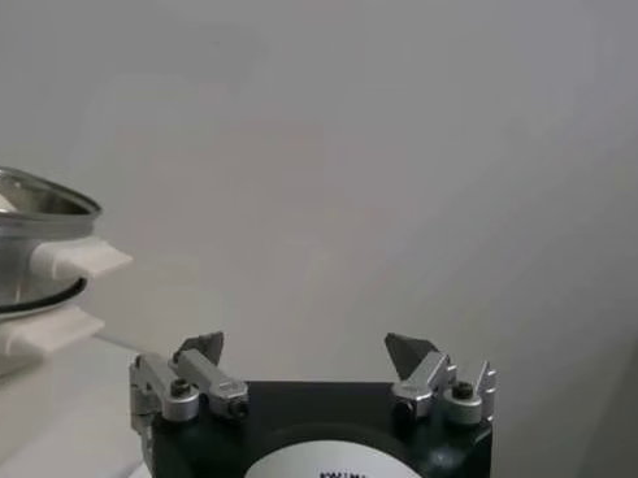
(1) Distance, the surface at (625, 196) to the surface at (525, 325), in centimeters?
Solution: roughly 21.1 centimeters
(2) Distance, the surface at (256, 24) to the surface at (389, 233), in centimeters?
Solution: roughly 34.3 centimeters
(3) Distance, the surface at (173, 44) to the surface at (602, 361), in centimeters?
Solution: roughly 74.1 centimeters
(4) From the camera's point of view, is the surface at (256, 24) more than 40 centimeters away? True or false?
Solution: true
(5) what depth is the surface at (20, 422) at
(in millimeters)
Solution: About 333 millimeters.
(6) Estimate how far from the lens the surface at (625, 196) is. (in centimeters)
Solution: Roughly 58.7 centimeters.
